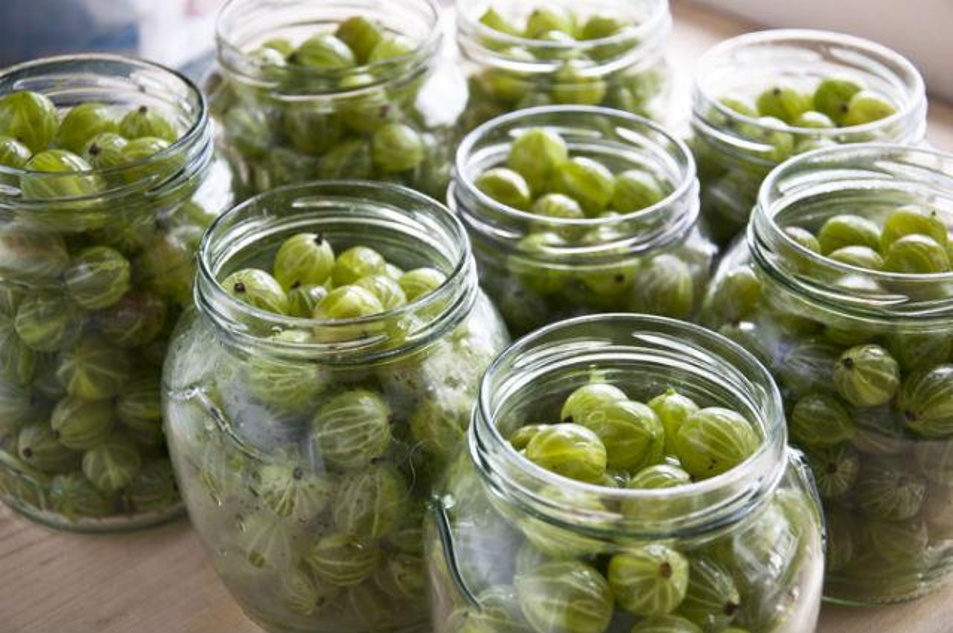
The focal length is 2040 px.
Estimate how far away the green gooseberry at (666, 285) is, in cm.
65.0
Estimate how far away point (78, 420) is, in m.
0.630
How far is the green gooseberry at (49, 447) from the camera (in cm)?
63.8
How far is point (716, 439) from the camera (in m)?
0.549
